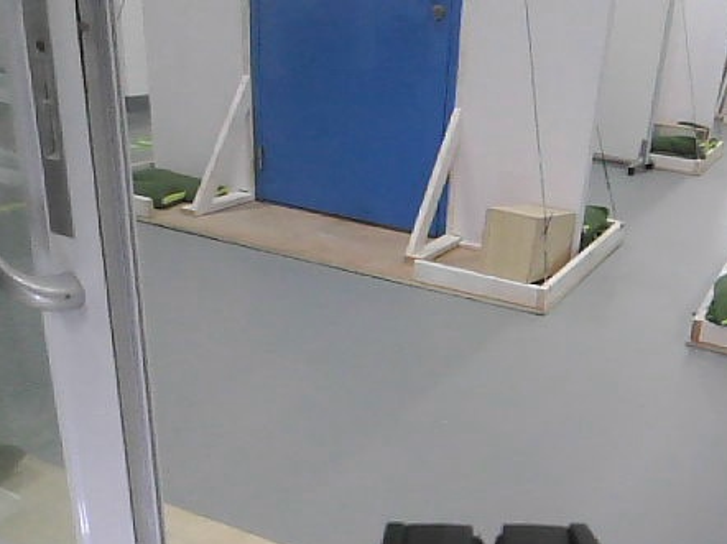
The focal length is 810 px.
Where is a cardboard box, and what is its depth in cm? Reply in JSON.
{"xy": [528, 242], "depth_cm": 286.5}
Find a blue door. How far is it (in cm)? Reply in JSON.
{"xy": [352, 107], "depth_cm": 344.7}
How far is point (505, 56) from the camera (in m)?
3.123
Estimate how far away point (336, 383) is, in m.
2.260
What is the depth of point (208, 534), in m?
1.600
